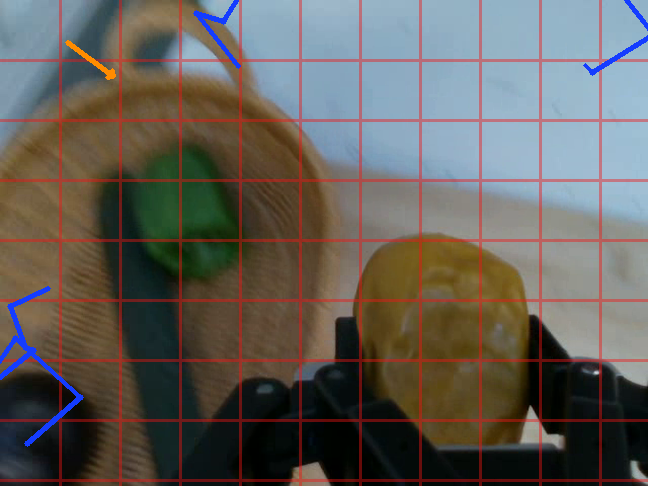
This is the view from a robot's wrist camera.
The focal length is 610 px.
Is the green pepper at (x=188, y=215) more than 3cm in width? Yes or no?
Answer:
Yes.
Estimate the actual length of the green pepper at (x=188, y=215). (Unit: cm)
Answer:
Around 9.3cm.
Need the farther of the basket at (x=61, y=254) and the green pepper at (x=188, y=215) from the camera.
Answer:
The basket.
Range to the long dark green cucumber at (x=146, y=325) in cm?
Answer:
Around 40.5cm.
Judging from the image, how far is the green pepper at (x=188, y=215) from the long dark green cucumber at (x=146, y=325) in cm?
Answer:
Around 7.8cm.
